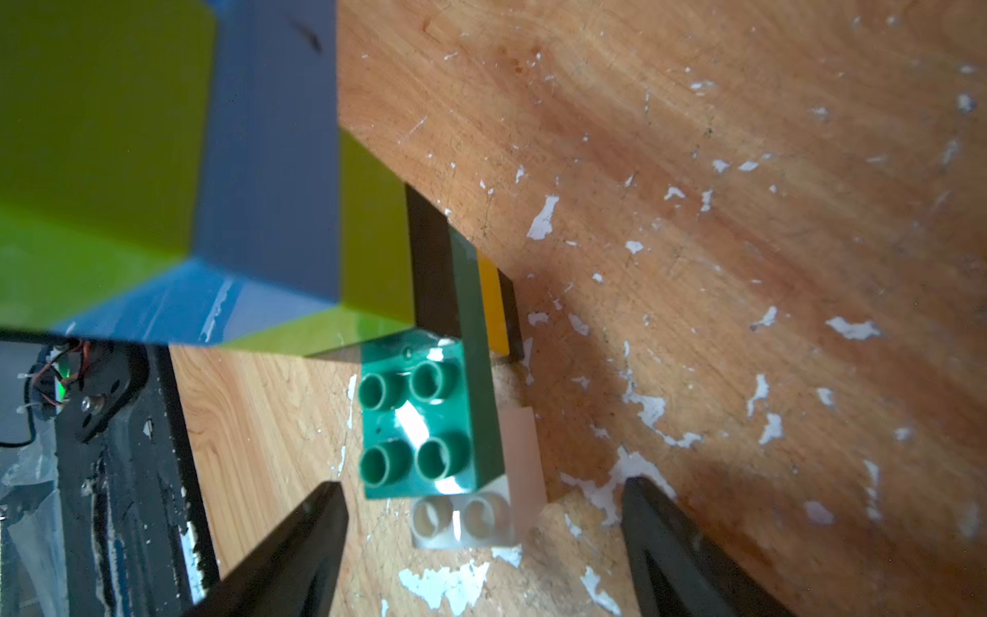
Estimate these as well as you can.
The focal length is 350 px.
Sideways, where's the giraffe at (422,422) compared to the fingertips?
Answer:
Left: 1.5 cm
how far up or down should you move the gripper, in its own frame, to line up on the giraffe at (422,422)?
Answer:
Up: 2.7 cm
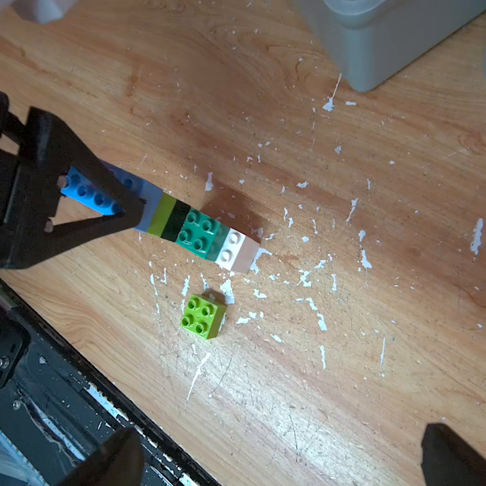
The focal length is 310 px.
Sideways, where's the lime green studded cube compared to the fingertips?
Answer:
Left: 7.5 cm
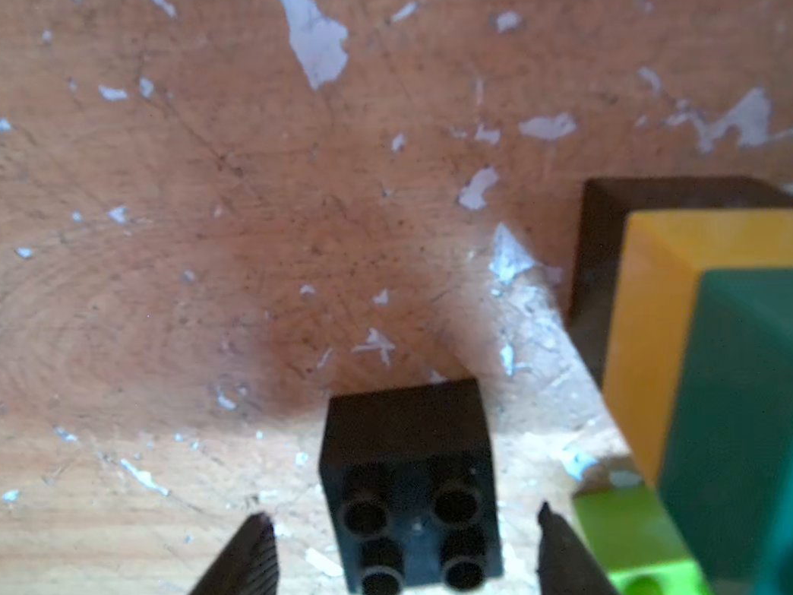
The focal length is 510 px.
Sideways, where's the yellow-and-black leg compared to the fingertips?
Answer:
Right: 3.4 cm
